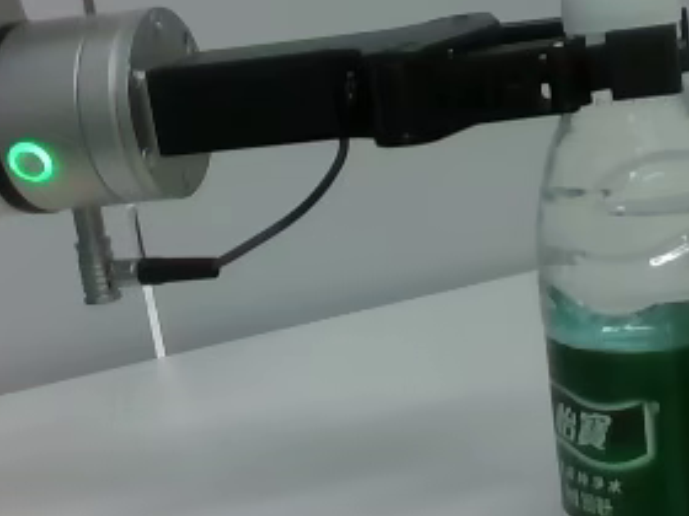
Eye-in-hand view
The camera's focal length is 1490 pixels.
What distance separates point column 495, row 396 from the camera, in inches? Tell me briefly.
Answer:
Relative to the camera, point column 495, row 396 sits at a depth of 25.2 inches.
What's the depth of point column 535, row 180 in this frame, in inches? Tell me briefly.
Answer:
From the lens, point column 535, row 180 is about 32.1 inches away.
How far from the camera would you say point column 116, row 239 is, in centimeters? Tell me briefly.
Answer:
Looking through the camera, point column 116, row 239 is about 77.9 centimeters away.
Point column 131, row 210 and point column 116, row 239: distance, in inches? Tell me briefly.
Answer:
The distance of point column 131, row 210 from point column 116, row 239 is about 0.7 inches.
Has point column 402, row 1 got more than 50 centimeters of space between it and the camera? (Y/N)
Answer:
Y
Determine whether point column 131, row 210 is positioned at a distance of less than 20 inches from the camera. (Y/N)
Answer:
N
